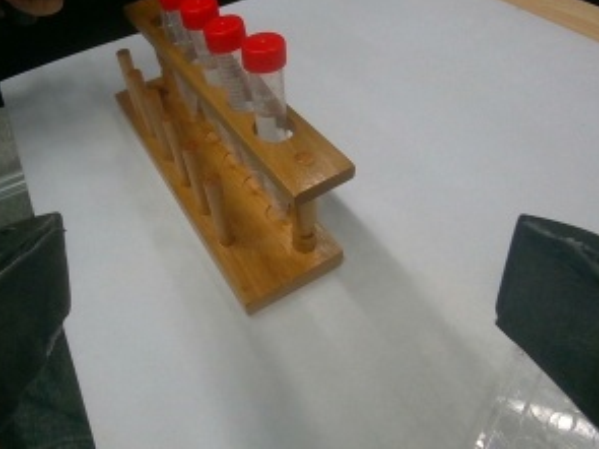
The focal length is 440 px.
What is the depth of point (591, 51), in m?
0.39
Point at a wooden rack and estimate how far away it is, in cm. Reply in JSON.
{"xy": [275, 250], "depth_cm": 26.7}
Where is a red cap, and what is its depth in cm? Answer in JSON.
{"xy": [262, 47], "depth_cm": 19.8}
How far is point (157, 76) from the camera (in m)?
0.43
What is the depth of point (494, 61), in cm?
39.3
